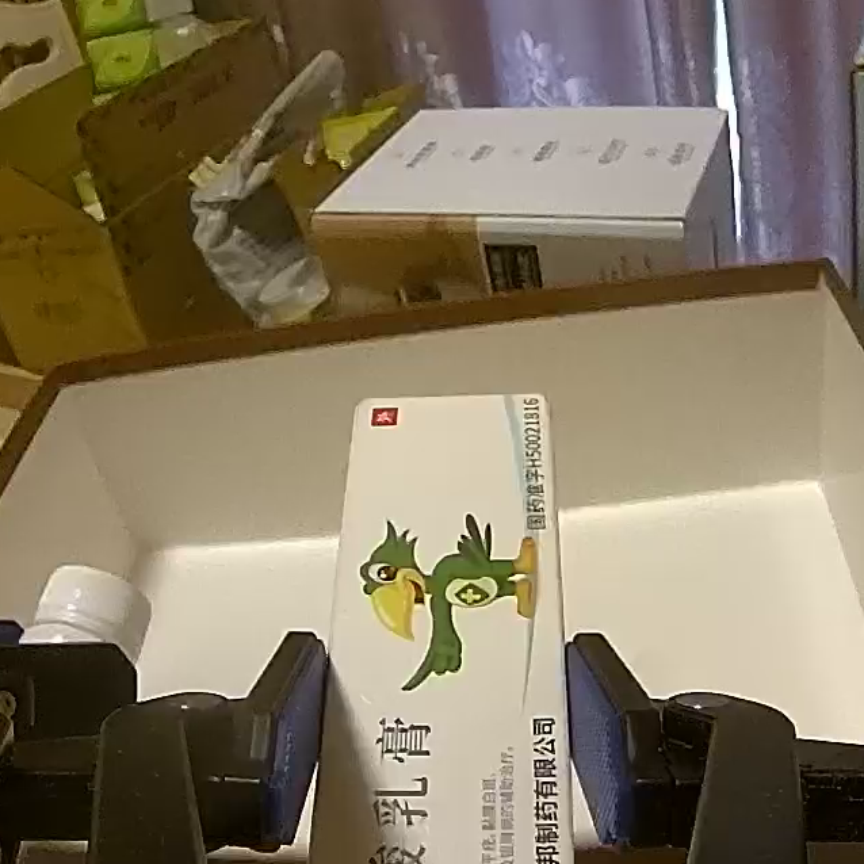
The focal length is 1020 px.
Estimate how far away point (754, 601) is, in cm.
40.1
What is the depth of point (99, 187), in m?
1.042
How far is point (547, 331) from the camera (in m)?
0.411
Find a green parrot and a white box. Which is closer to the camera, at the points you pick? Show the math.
Green parrot: pixel (465, 580), depth ≈ 14.9 cm
White box: pixel (481, 201), depth ≈ 45.0 cm
Depths: 14.9 < 45.0
Closer: green parrot
